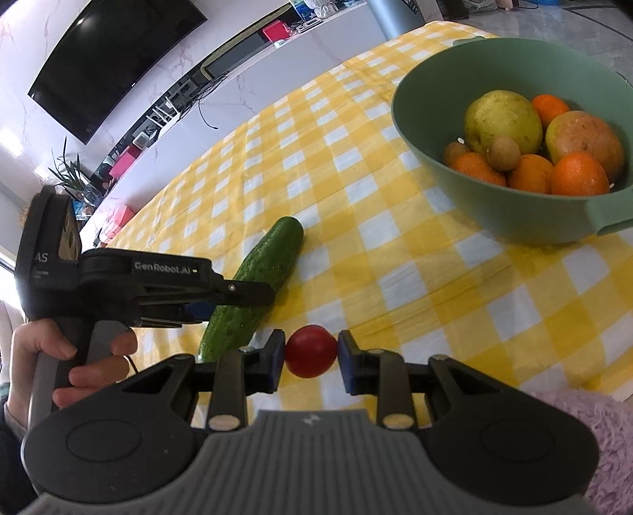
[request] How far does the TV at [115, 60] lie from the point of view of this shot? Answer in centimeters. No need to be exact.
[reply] 116 centimeters.
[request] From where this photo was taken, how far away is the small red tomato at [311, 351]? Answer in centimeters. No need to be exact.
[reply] 13 centimeters.
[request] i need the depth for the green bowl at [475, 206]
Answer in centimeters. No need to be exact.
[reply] 14 centimeters.
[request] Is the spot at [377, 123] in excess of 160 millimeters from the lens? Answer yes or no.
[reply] Yes.
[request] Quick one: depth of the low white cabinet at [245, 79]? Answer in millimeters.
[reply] 1365 millimeters.
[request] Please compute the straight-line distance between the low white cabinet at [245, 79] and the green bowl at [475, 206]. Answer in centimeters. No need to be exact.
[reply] 164 centimeters.
